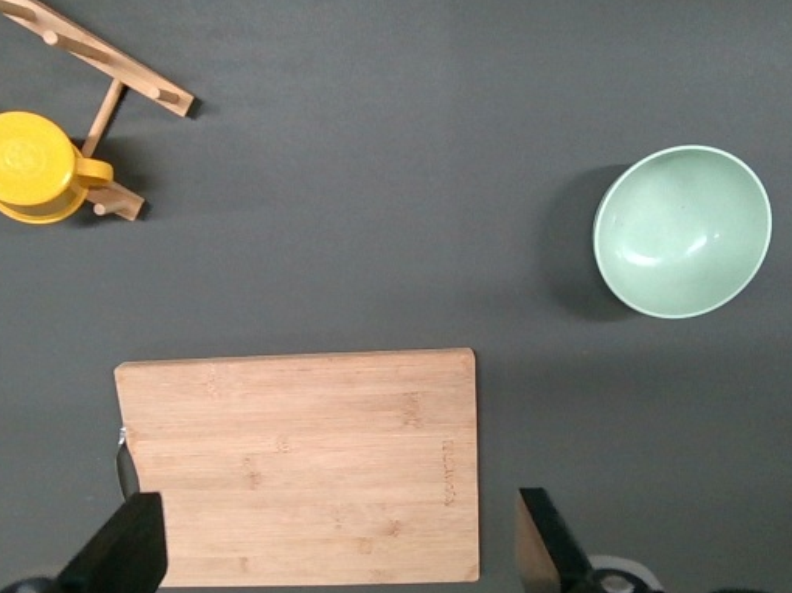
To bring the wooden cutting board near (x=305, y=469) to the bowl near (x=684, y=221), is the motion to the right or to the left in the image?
right

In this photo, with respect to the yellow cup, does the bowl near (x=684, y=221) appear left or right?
right

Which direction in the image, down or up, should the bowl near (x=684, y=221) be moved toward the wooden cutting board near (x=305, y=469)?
down

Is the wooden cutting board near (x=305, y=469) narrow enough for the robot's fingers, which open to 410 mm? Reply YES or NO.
YES

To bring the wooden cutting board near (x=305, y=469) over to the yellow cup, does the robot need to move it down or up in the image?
up

